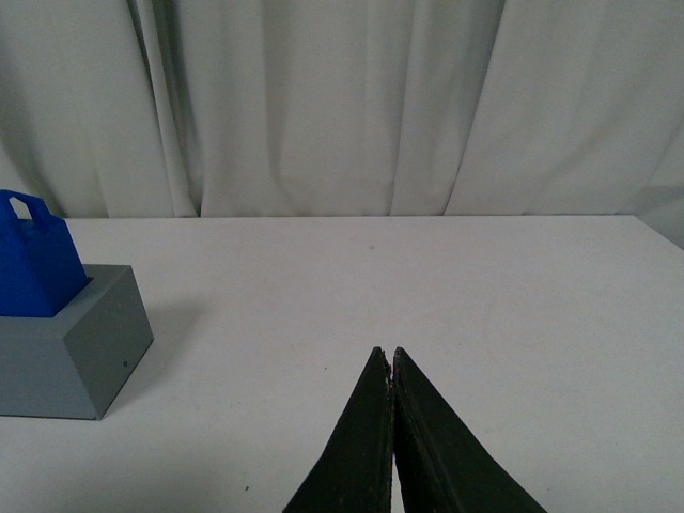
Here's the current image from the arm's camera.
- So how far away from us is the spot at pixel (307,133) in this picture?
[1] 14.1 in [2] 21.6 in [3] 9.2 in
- 2
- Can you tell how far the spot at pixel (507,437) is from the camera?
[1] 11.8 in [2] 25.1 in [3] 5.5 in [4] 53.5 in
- 1
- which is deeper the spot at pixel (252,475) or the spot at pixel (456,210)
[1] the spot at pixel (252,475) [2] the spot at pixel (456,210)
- 2
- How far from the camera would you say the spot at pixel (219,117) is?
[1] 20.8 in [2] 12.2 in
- 1
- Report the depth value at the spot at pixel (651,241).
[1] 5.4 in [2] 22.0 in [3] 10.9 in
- 2
